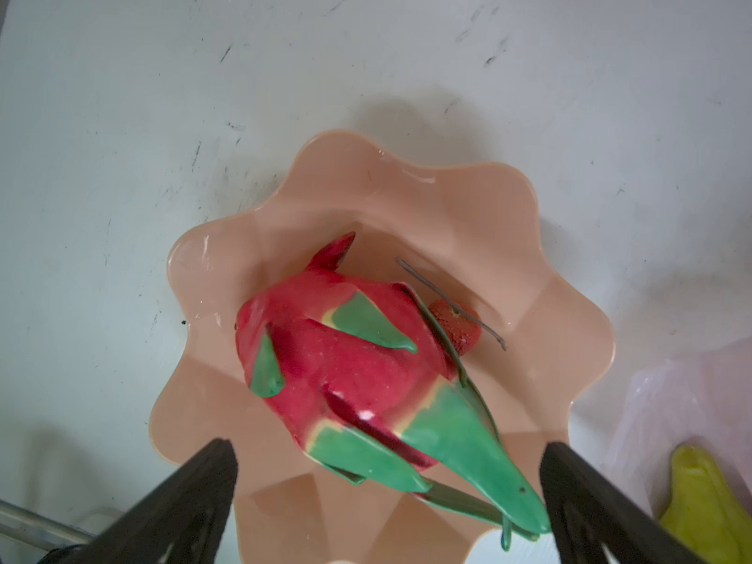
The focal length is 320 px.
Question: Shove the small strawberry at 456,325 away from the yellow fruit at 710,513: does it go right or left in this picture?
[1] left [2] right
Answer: 1

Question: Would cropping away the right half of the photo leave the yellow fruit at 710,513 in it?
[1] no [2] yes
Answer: 1

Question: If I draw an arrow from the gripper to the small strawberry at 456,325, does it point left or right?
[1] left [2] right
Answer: 2

